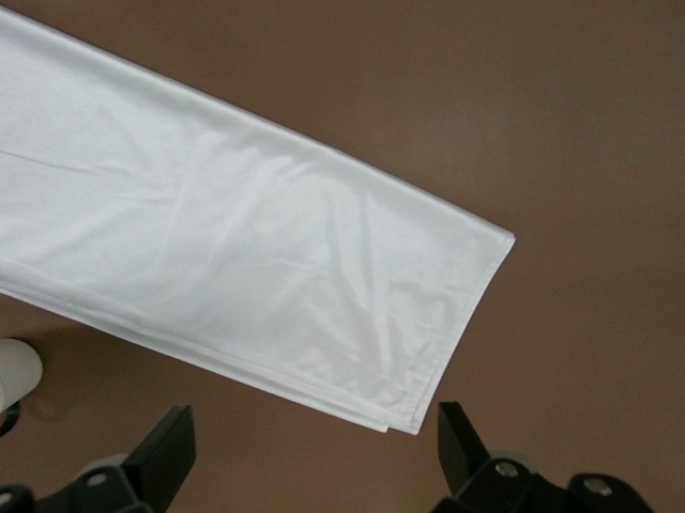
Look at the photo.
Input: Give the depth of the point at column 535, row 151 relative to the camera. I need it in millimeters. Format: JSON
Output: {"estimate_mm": 586}
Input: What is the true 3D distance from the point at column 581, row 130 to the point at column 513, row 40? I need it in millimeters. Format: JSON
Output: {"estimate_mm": 161}
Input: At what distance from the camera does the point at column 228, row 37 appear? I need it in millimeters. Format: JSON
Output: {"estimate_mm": 540}
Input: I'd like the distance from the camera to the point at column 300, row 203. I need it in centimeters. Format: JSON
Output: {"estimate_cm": 57.6}
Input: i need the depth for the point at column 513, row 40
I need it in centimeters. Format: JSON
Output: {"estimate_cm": 56.1}
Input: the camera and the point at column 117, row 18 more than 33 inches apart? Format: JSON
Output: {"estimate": false}
